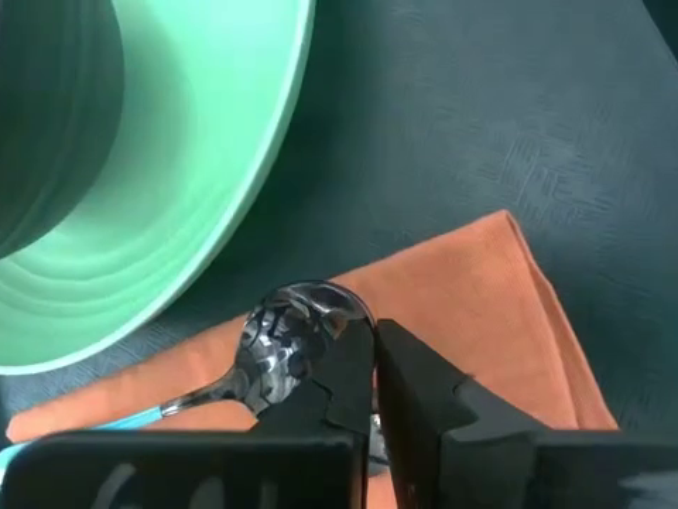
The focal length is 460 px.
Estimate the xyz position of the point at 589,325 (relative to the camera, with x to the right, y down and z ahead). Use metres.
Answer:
(0.072, 0.021, 0.134)

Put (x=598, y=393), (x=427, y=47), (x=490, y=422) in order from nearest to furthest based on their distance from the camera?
(x=490, y=422)
(x=598, y=393)
(x=427, y=47)

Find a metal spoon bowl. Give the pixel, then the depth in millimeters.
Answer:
(288, 337), 129 millimeters

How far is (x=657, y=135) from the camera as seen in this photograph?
0.13m

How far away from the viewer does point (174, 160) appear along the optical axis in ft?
0.58

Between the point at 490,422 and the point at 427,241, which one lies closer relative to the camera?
the point at 490,422

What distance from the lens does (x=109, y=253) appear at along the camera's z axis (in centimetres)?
18.3

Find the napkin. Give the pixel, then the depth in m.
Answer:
(493, 325), 0.130 m

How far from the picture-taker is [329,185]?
0.16 meters

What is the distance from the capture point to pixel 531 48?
0.14m

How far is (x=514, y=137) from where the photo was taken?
5.60 inches

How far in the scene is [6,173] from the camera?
115 millimetres

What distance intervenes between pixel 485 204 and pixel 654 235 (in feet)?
0.15

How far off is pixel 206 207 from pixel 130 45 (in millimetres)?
81

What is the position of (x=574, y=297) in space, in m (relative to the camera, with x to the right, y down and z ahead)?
(0.068, 0.013, 0.135)

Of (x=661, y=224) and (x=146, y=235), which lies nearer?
(x=661, y=224)

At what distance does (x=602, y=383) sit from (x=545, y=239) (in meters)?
0.04

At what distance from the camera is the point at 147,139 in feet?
0.59

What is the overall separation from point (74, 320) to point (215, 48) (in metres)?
0.12
